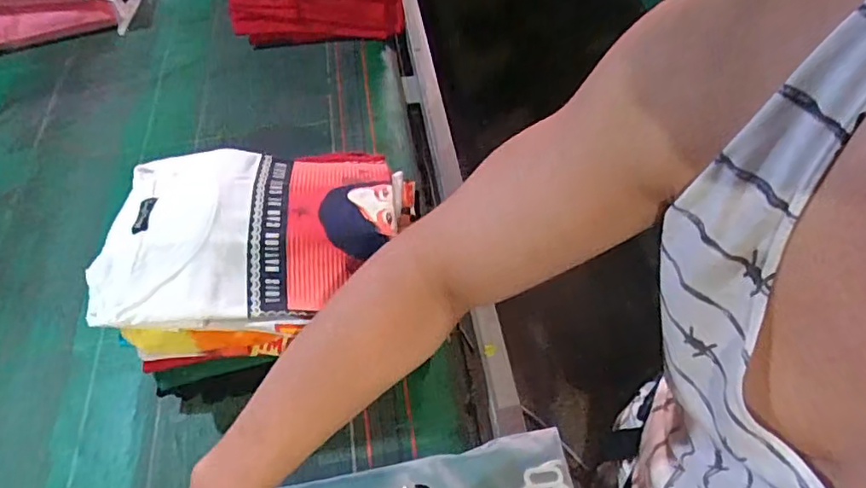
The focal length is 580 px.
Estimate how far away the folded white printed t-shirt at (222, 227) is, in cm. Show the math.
Endpoints: (106, 236), (394, 234)
True size ≈ 29.2 cm
Apparent size = √((394 - 106)² + (236 - 234)²) = 288 px
Depth = focal length · true size / apparent size = 580 · 29.2 / 288 = 58.8 cm
